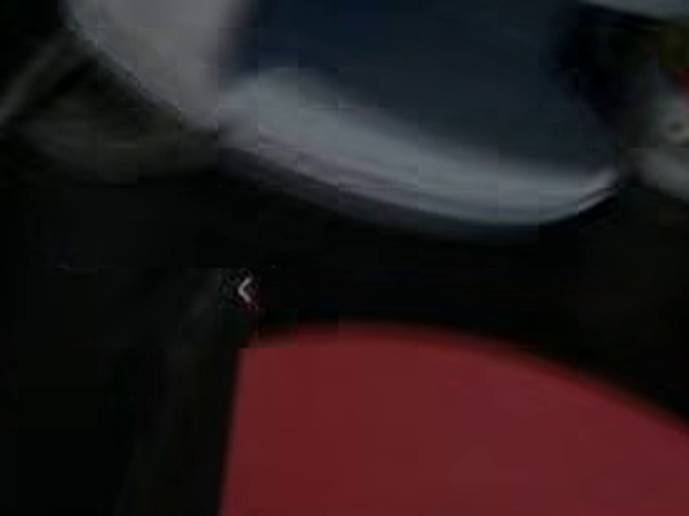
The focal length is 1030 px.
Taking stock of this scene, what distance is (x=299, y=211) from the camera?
348mm

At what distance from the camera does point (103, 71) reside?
0.380 metres

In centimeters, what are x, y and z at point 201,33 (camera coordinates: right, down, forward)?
(-5.0, -8.0, 35.9)

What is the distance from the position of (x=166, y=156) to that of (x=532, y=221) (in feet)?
0.469

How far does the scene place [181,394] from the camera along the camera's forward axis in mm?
85

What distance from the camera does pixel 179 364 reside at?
0.287 feet

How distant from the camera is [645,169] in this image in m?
0.486

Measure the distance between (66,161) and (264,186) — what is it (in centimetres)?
6.7

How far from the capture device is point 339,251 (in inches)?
13.22

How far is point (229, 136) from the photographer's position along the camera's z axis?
14.16 inches

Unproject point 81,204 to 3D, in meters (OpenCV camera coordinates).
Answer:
(-0.077, -0.016, 0.307)

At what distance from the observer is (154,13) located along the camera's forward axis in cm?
37.0

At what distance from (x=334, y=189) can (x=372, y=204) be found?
15mm

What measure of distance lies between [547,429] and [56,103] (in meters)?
0.197

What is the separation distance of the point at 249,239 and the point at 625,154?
24.1 cm

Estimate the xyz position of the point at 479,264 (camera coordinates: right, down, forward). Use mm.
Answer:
(49, 2, 361)

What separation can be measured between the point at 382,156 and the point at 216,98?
0.062 metres

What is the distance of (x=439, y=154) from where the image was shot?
374 mm
